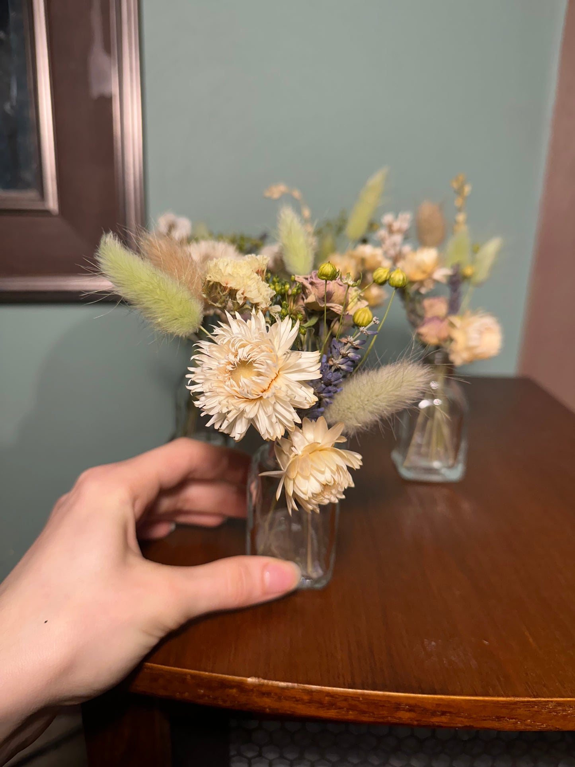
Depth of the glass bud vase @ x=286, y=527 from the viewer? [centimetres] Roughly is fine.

33 centimetres.

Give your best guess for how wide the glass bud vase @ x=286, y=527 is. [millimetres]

47 millimetres.

